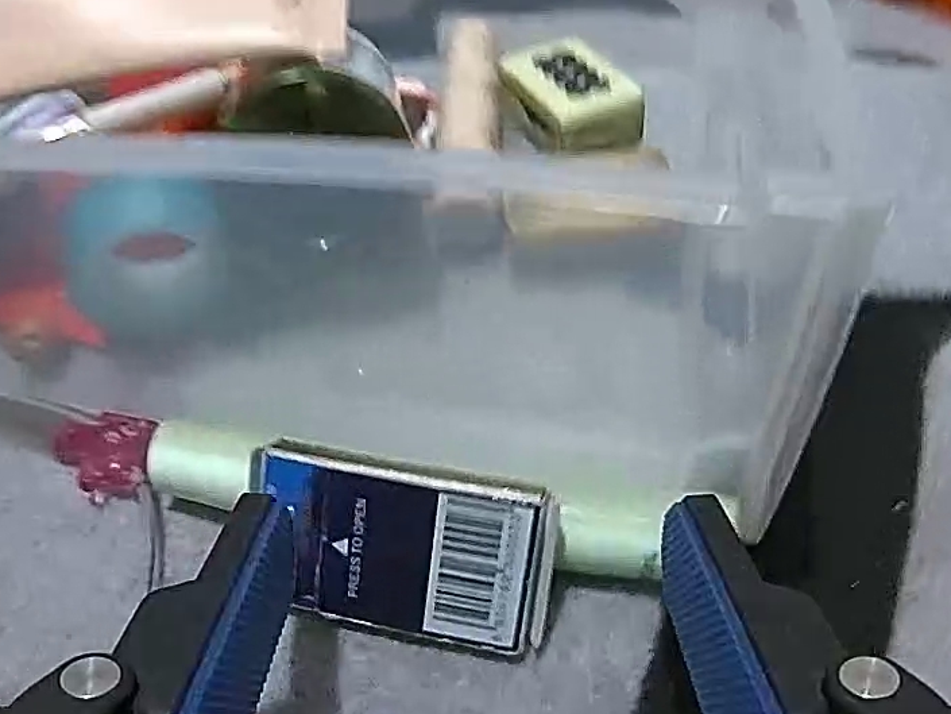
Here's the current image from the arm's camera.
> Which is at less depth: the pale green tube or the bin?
bin
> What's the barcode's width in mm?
14
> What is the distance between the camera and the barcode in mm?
127
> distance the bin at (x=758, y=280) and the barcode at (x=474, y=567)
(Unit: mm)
66
